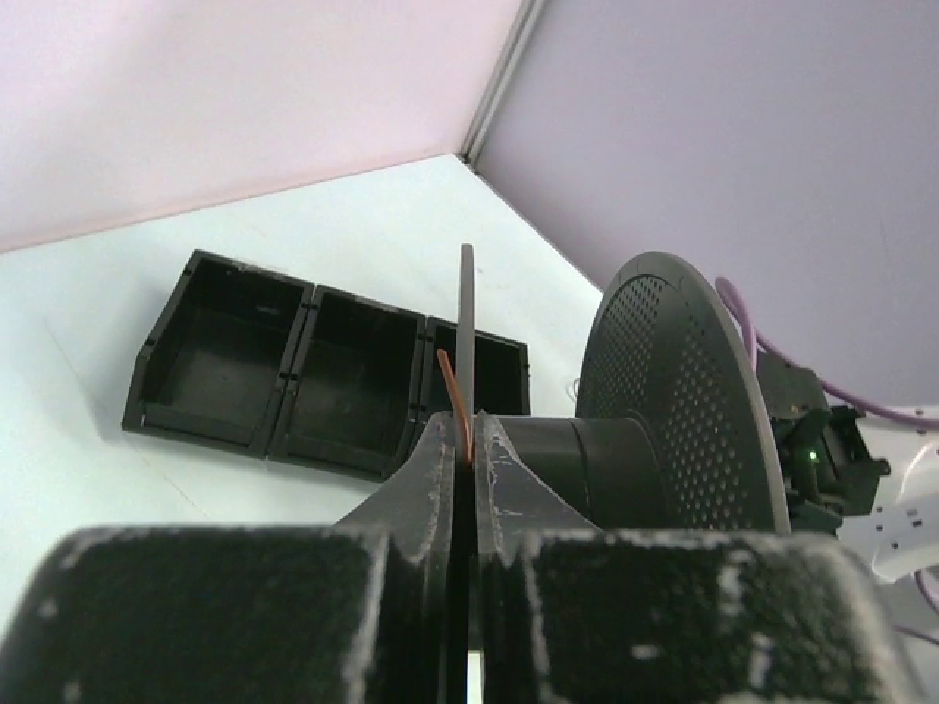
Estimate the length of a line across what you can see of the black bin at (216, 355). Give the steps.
True size ≈ 18.3 cm
Edges: (190, 442), (243, 263)
Size in pixels = √((243 - 190)² + (442 - 263)²) = 187 px
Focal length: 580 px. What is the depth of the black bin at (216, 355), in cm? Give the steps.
Distance = focal length · true size / size in pixels = 580 · 18.3 / 187 = 56.8 cm
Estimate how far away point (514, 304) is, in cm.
82.2
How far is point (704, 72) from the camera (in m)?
0.765
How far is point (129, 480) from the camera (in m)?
0.484
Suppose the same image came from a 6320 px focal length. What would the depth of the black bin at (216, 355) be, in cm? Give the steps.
Distance = focal length · true size / size in pixels = 6320 · 18.3 / 187 = 618.5 cm
